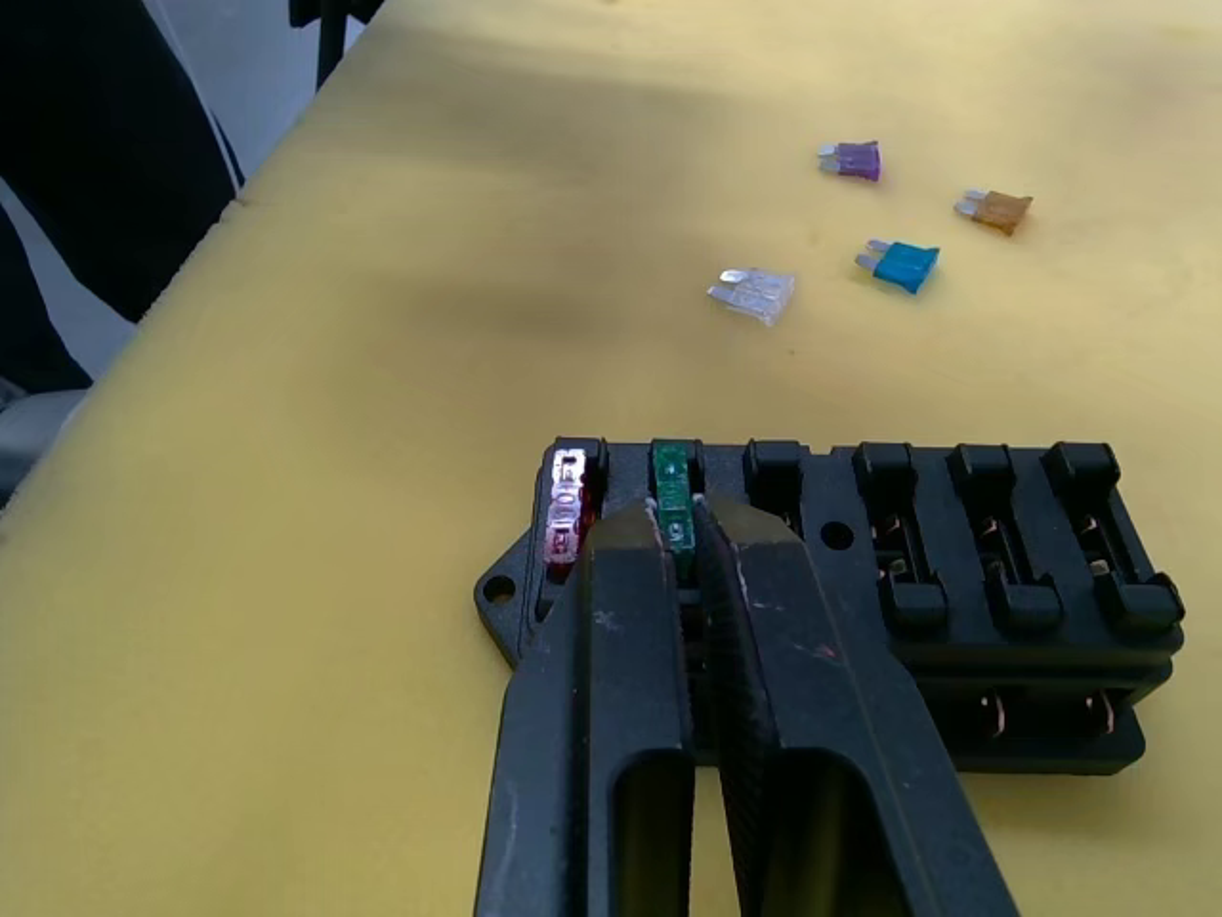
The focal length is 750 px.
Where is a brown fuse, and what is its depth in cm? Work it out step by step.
Position in the image: (990, 209)
Opposite edges: (964, 193), (1023, 217)
Size in the image = sqrt((1023 - 964)**2 + (217 - 193)**2) = 64 px
True size ~ 1.9 cm
Distance = focal length * true size / size in the image = 750 * 1.9 / 64 = 22.3 cm
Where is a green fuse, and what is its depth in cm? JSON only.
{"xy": [673, 482], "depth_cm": 12.0}
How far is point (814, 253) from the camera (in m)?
0.206
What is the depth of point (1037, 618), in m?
0.106
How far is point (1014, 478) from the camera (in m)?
0.122
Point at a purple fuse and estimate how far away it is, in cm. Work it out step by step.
Position in the image: (854, 161)
Opposite edges: (820, 161), (879, 161)
Size in the image = 879 - 820 = 59 px
True size ~ 1.8 cm
Distance = focal length * true size / size in the image = 750 * 1.8 / 59 = 22.9 cm
